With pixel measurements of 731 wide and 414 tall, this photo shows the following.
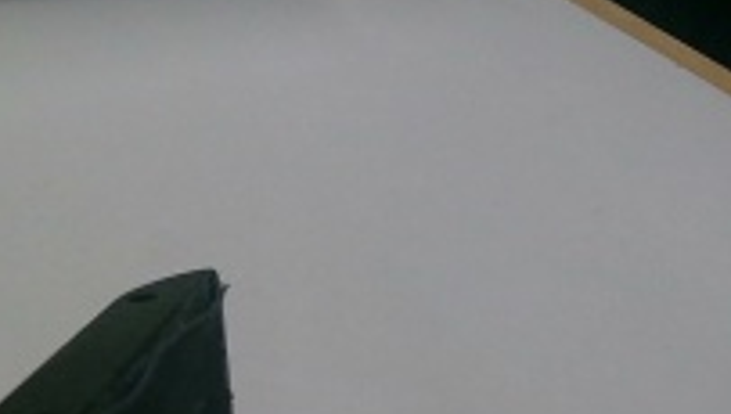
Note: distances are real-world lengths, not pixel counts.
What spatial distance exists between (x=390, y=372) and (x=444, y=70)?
0.198m

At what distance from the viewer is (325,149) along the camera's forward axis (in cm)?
30.1

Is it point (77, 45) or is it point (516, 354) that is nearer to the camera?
point (516, 354)

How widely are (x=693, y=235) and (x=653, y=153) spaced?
0.061m

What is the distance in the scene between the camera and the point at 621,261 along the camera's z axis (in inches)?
11.10

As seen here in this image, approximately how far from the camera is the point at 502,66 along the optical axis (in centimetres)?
39.4

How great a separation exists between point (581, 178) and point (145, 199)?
6.82 inches

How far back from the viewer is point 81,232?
9.41 inches

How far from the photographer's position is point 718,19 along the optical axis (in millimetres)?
1707

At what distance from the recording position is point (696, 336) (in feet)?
0.838

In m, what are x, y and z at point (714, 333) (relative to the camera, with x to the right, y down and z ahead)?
(0.123, 0.044, 0.260)

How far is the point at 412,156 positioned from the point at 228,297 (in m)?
0.108

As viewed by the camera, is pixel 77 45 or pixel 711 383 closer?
pixel 711 383

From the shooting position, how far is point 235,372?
207 mm

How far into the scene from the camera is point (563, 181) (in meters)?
0.318

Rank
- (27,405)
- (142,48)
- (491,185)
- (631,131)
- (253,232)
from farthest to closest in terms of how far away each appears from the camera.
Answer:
(631,131) → (142,48) → (491,185) → (253,232) → (27,405)

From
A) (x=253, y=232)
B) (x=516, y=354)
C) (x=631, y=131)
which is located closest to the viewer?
(x=516, y=354)

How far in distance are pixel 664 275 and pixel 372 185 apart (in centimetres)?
11.3

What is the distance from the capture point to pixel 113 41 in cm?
33.0

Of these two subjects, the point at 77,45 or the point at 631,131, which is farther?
the point at 631,131

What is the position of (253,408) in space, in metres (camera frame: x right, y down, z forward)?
(-0.028, 0.051, 0.199)

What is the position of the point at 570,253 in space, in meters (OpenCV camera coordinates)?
(0.075, 0.017, 0.280)

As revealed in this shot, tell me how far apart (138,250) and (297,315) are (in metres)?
0.050
